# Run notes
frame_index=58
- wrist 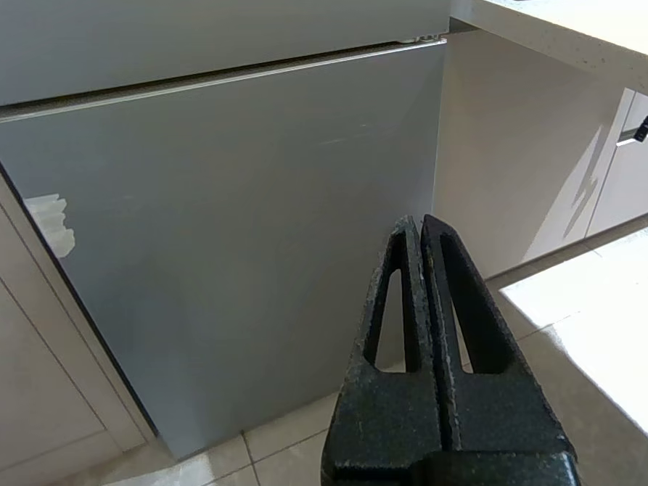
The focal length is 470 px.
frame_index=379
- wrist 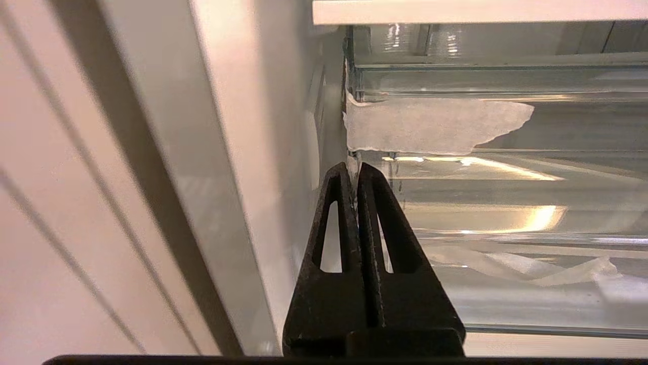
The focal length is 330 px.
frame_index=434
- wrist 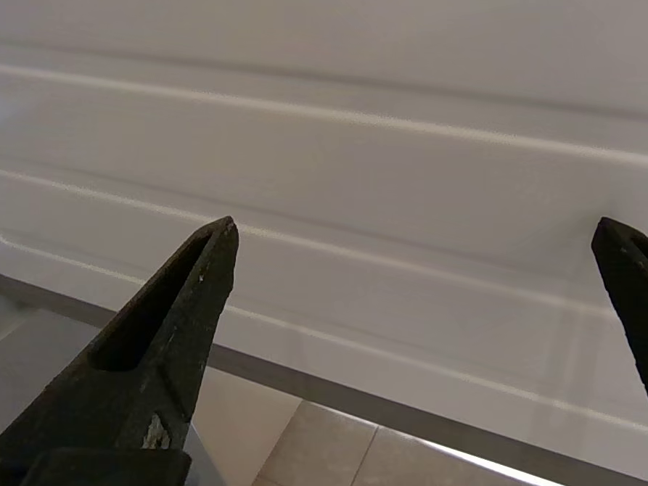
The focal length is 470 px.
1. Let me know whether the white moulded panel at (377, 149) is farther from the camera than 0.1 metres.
yes
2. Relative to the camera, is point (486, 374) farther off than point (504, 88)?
yes
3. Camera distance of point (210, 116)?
0.162 metres
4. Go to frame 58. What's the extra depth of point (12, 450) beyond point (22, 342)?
0.128 metres
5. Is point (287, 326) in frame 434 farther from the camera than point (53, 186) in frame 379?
yes
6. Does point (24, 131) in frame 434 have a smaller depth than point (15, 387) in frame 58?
yes
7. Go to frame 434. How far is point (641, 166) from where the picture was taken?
0.109 metres
